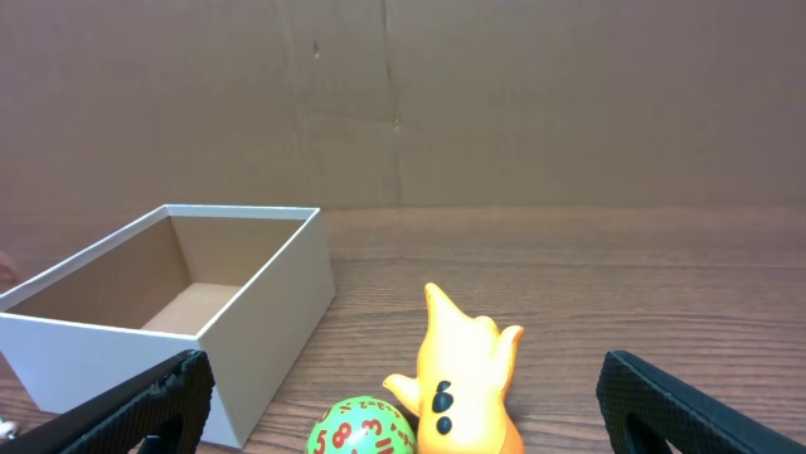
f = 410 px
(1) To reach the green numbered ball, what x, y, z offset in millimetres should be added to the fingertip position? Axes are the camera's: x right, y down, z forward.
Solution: (-20, 74, 125)
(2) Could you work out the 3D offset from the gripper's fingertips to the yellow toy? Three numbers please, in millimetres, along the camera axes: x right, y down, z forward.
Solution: (33, 64, 142)
